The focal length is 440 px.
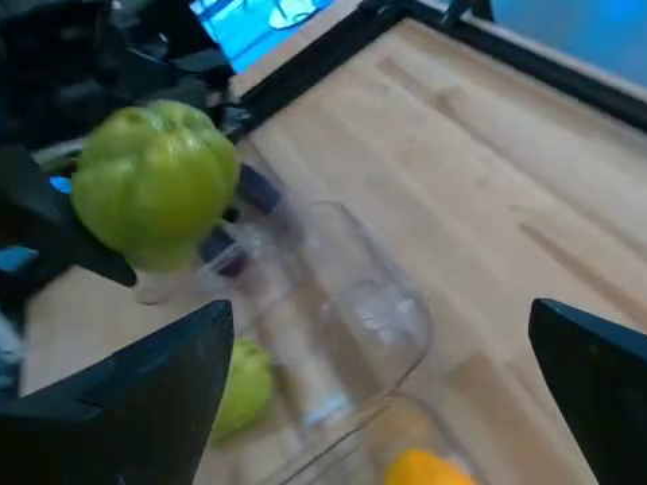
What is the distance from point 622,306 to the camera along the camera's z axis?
312 millimetres

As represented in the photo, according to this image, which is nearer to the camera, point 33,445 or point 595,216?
point 33,445

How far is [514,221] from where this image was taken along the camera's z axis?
39.1 centimetres

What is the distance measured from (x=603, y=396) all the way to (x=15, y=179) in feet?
0.733

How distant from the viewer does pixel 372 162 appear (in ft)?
1.698

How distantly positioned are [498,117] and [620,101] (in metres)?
0.116

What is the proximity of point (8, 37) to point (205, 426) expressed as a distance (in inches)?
7.74

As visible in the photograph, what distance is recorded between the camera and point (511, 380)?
12.63 inches

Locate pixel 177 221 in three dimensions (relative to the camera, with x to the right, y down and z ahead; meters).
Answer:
(-0.057, -0.008, 0.176)

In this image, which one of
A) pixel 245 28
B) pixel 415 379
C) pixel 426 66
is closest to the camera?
pixel 415 379

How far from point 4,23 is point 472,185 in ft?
1.232

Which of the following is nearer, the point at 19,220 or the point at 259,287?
the point at 19,220

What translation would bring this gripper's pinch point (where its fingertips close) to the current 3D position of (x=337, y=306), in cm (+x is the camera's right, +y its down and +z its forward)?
(-0.3, 4.4, 32.1)

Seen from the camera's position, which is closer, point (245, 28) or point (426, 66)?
point (426, 66)

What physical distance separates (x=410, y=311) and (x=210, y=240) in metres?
0.253

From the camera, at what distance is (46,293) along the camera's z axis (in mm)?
676

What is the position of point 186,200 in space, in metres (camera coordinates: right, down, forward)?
(-0.052, -0.016, 0.173)

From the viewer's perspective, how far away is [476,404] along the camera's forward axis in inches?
12.71

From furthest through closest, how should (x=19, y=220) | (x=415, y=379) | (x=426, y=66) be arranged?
(x=426, y=66)
(x=415, y=379)
(x=19, y=220)

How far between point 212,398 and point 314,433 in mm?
303

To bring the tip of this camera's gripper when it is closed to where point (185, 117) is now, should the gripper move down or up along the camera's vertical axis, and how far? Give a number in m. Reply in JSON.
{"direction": "up", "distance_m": 0.069}

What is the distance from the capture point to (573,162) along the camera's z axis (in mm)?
396

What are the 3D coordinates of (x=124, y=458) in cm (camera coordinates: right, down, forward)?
(-2.9, 3.2, 6.5)

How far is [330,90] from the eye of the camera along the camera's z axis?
0.639 meters

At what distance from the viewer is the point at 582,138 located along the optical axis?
0.405 m

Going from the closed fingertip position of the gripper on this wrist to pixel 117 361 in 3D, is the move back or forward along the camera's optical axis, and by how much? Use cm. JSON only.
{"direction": "back", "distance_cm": 3.3}

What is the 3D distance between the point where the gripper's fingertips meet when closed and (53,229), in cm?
15.7
